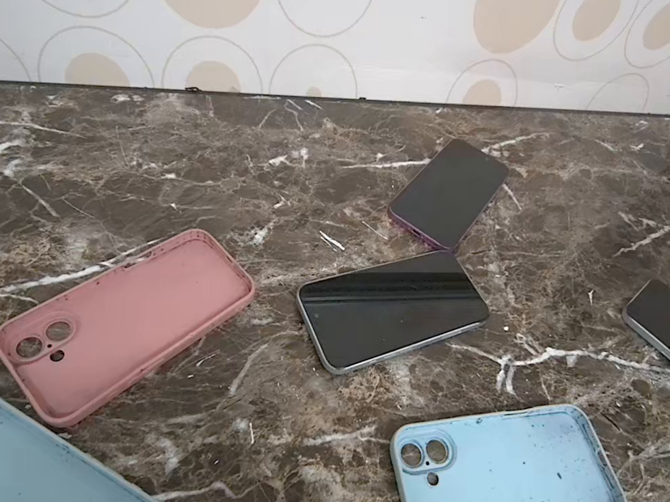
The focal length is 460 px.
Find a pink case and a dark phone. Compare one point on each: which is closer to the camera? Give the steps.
Pink case: at (117, 325), depth ≈ 30.0 cm
Dark phone: at (441, 203), depth ≈ 42.9 cm
Compare the depths: 30.0 < 42.9
Answer: pink case
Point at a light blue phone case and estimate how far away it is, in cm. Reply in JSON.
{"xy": [518, 481], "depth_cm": 29.7}
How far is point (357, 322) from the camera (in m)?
0.33
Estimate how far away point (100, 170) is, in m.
0.38
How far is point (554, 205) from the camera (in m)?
0.48
